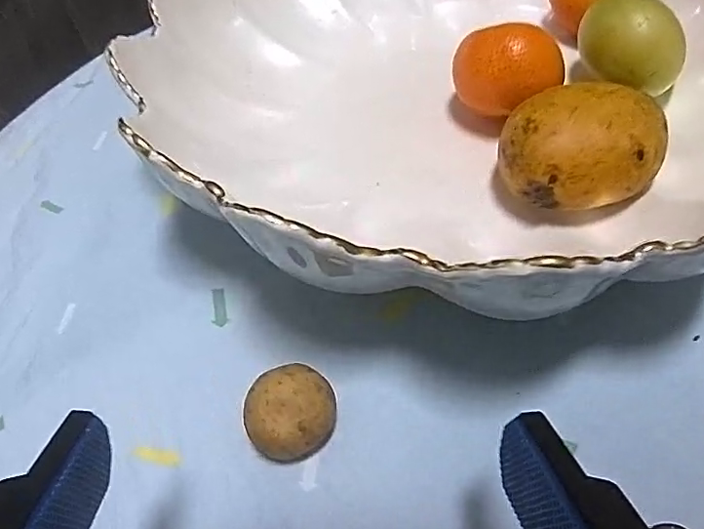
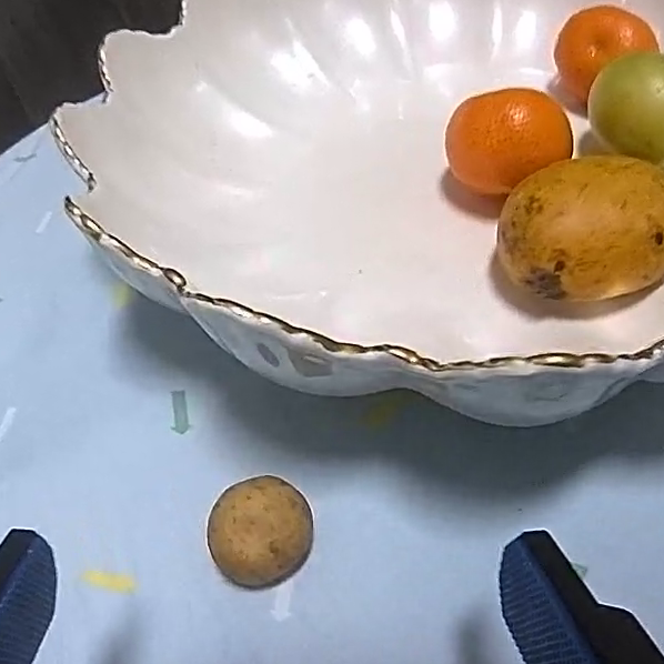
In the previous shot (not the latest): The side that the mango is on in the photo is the right.
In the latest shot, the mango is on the right.
